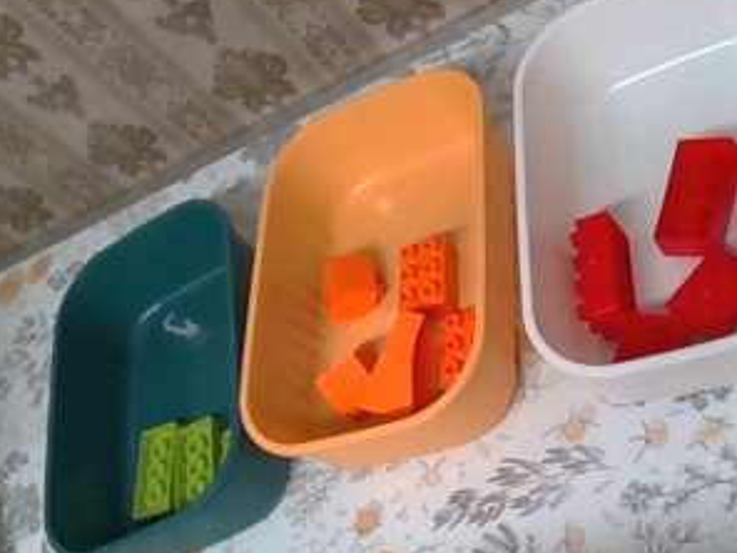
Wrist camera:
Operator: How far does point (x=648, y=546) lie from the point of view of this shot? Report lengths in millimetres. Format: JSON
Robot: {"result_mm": 458}
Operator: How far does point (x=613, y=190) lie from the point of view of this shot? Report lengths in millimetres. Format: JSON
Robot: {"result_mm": 573}
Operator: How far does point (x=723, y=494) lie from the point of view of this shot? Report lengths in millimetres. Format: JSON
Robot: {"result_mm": 449}
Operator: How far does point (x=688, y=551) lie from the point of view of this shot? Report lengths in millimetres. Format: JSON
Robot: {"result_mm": 444}
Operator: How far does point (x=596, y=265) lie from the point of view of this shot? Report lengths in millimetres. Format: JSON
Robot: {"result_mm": 519}
